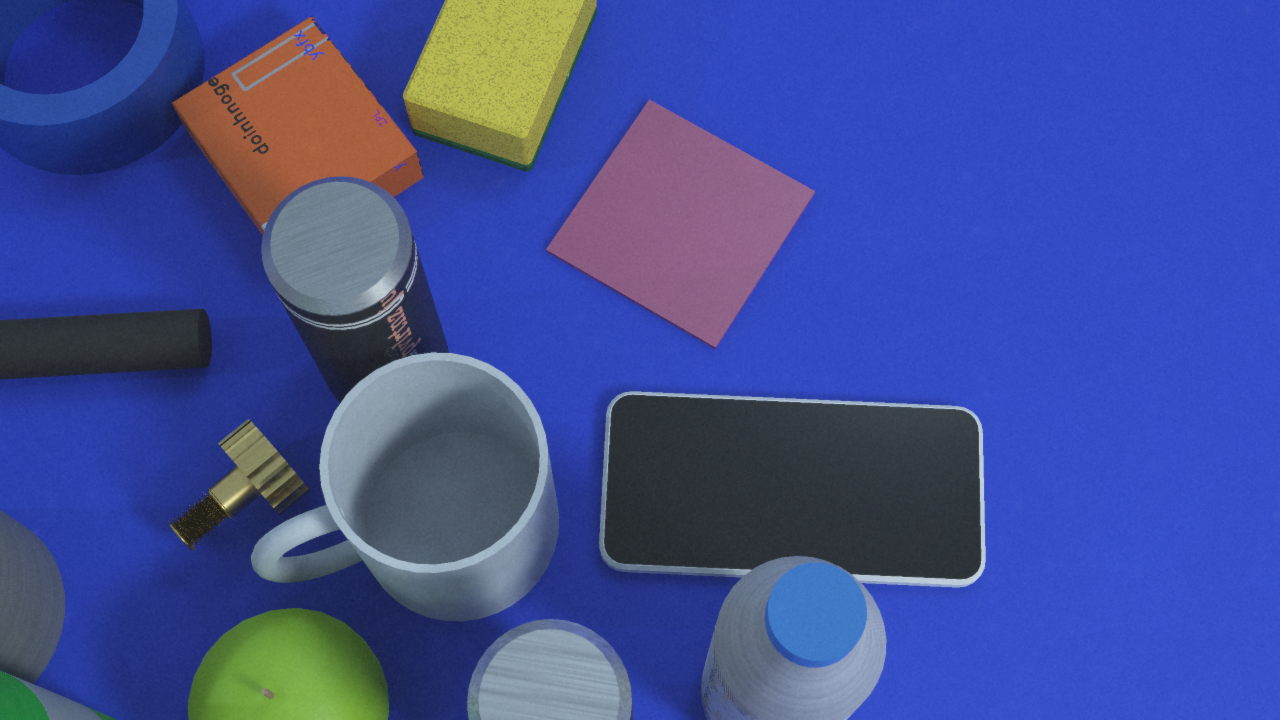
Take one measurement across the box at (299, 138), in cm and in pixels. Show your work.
Real size ≈ 7.3 cm
Edges: (227, 186), (370, 91)
Apparent size = √((370 - 227)² + (186 - 91)²) = 172 px
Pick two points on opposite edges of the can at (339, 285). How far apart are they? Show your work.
Real size ≈ 5.0 cm
Edges: (286, 310), (417, 249)
Apparent size = √((417 - 286)² + (310 - 249)²) = 145 px
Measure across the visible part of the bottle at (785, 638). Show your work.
Real size ≈ 5.6 cm
Edges: (712, 638), (885, 638)
Apparent size = 885 - 712 = 173 px
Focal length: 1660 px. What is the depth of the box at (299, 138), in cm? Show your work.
Depth = focal length · real size / apparent size = 1660 · 7.3 / 172 = 70.5 cm
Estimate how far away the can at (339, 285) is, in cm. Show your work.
Depth = focal length · real size / apparent size = 1660 · 5.0 / 145 = 57.2 cm
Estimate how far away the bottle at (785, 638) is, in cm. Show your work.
Depth = focal length · real size / apparent size = 1660 · 5.6 / 173 = 53.7 cm
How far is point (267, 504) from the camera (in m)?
0.689
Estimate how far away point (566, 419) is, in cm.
70.2
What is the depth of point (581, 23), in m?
0.738
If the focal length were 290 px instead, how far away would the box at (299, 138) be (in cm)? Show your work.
Depth = focal length · real size / apparent size = 290 · 7.3 / 172 = 12.3 cm
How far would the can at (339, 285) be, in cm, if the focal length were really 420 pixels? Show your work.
Depth = focal length · real size / apparent size = 420 · 5.0 / 145 = 14.5 cm
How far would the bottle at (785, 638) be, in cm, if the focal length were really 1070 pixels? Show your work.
Depth = focal length · real size / apparent size = 1070 · 5.6 / 173 = 34.6 cm
